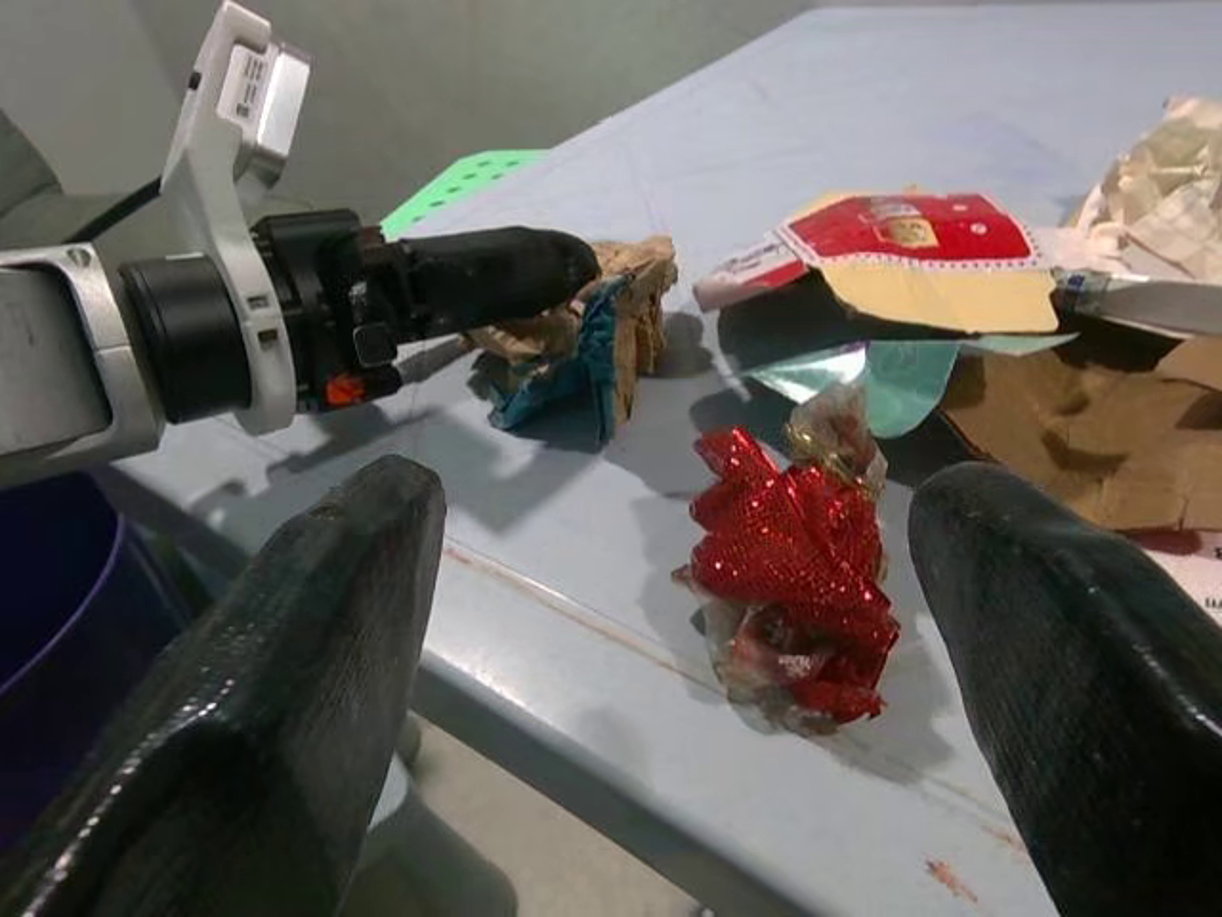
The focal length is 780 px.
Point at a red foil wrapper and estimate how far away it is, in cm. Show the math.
Position in the image: (791, 549)
Opposite edges: (709, 592), (881, 557)
Span in pixels = √((881 - 709)² + (592 - 557)²) = 176 px
Real span ≈ 3.9 cm
Depth = focal length · real span / span in pixels = 780 · 3.9 / 176 = 17.3 cm
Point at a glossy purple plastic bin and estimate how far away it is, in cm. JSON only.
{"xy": [90, 610], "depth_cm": 45.4}
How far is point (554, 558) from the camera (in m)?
0.224
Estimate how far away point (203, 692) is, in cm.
5.6
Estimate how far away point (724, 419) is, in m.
0.261
